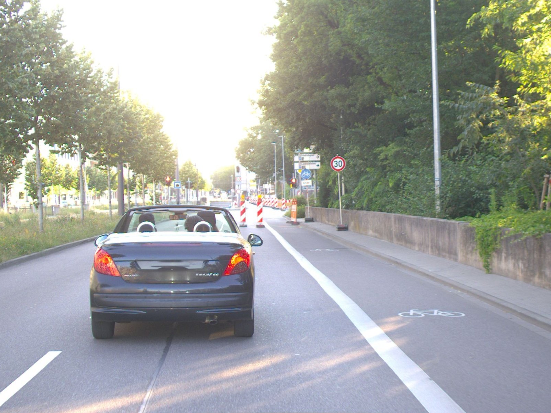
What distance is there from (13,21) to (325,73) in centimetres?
2329

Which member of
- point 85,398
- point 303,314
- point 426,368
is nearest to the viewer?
point 85,398

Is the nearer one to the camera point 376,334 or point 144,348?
point 144,348

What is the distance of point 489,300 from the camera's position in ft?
53.0

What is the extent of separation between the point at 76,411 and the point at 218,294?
3.17m

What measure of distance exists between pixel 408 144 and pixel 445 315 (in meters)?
21.7

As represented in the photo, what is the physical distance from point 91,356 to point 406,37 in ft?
69.6

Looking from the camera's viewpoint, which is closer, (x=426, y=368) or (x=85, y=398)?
(x=85, y=398)

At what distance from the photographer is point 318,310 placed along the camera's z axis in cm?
1514

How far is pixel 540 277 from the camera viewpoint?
1714 centimetres

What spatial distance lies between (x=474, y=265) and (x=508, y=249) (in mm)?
3022

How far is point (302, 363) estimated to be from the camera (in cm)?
1050

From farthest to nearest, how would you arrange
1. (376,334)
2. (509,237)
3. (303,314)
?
(509,237) → (303,314) → (376,334)

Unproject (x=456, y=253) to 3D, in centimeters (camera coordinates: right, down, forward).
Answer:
(371, 96, 2411)

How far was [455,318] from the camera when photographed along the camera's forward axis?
14.0 meters

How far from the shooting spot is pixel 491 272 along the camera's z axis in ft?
66.3

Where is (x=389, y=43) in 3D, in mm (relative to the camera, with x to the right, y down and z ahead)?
(3333, -4739, 34397)

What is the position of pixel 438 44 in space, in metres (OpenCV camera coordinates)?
(4.29, -4.23, 30.96)

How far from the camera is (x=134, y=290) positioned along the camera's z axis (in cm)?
1137

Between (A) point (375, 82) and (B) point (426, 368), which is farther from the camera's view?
(A) point (375, 82)

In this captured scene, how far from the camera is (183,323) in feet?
37.0

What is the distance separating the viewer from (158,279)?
11.3m

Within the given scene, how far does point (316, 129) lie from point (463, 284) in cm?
4283
